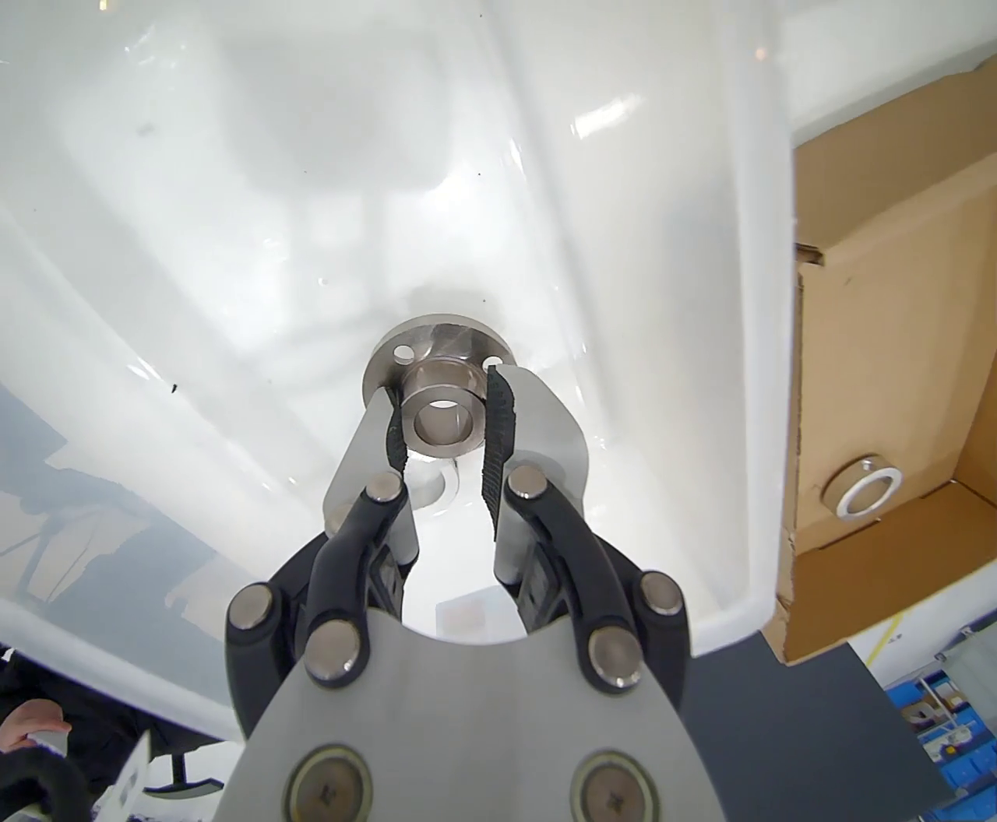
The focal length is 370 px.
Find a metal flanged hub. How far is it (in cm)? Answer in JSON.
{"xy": [434, 360], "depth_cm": 12.4}
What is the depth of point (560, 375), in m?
0.174
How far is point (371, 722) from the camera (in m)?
0.050
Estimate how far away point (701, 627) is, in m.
0.125
